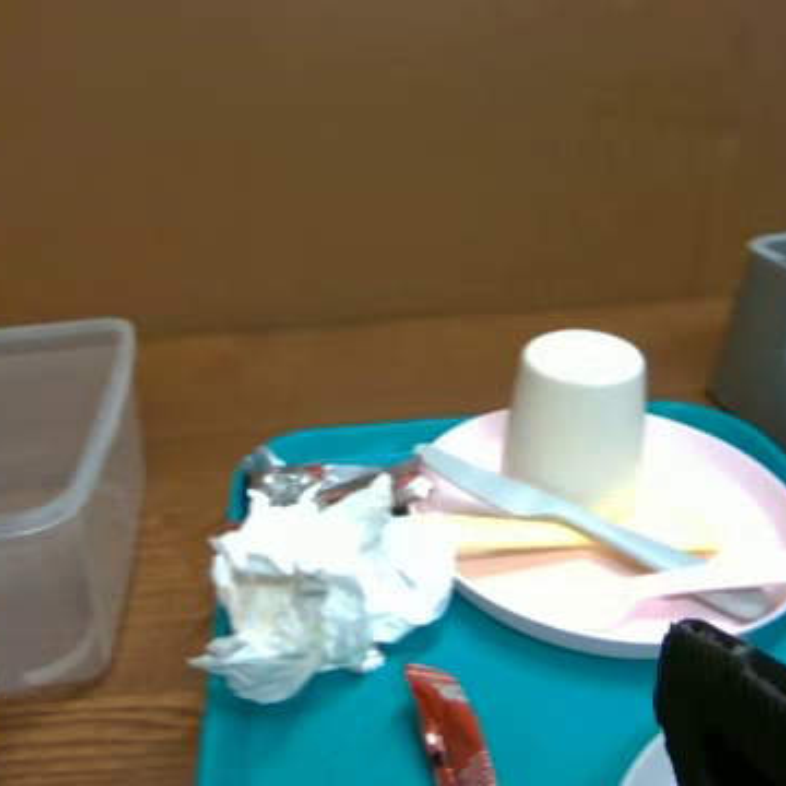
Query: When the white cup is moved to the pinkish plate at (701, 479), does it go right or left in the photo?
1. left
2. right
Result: 2.
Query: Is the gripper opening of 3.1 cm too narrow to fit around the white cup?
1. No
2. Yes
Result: 2.
